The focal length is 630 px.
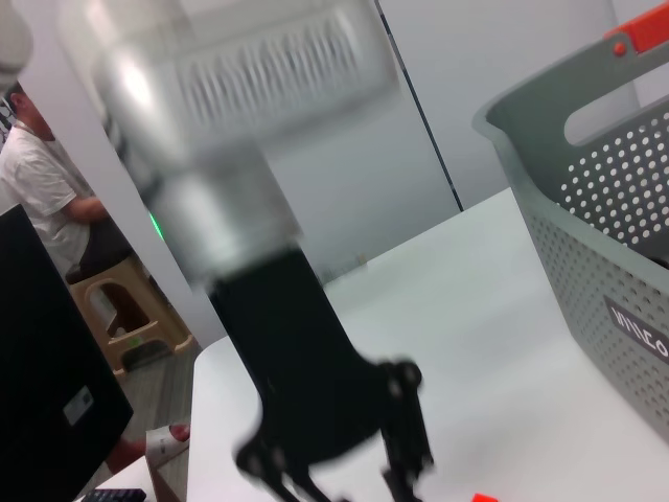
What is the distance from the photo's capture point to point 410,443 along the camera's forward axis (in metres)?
0.338

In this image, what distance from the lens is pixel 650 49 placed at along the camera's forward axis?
46.6cm

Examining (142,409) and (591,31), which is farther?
(142,409)

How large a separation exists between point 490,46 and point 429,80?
80 mm

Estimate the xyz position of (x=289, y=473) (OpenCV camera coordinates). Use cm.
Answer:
(-2.6, 11.0, 32.1)

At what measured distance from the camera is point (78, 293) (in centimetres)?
251.8

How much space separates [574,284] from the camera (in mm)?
394

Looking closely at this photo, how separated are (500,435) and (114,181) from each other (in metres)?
0.517

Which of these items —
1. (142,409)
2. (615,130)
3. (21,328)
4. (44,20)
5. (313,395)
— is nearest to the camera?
(313,395)

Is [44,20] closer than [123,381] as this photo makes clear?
Yes

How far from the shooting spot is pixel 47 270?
32.89 inches

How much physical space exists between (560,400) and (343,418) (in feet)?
0.653

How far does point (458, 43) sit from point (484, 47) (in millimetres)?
32

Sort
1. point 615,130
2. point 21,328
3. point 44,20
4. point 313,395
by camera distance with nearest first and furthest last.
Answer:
1. point 313,395
2. point 615,130
3. point 44,20
4. point 21,328

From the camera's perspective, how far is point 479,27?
73.4cm

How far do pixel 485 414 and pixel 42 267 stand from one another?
61.8 centimetres

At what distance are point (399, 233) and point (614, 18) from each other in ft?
1.160

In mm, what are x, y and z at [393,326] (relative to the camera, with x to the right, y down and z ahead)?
(52, 71, 624)

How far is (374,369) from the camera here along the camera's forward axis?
12.99 inches

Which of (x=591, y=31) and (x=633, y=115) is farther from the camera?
(x=591, y=31)

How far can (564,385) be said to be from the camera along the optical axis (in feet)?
1.508

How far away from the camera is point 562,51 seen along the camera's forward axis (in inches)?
29.72

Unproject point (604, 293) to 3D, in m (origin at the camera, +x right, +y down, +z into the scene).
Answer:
(0.144, 0.021, 0.349)
